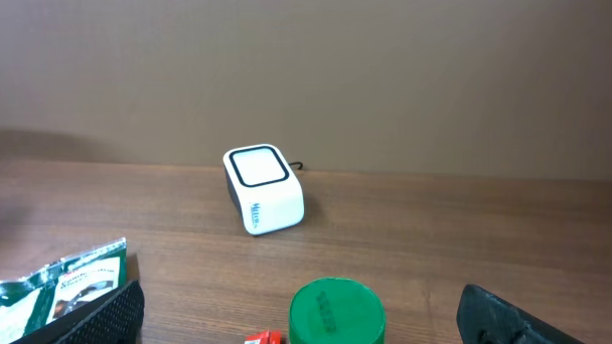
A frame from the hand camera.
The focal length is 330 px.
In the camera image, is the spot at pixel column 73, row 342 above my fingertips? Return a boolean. false
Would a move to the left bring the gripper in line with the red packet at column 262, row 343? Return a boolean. true
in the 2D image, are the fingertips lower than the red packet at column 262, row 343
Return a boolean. false
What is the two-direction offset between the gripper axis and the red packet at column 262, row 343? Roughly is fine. 3cm to the left, 18cm down
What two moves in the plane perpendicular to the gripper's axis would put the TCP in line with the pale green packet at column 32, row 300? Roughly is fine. 27cm to the left, 18cm down
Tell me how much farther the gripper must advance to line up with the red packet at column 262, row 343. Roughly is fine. 13cm
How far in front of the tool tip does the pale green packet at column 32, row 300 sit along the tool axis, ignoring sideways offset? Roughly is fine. 17cm
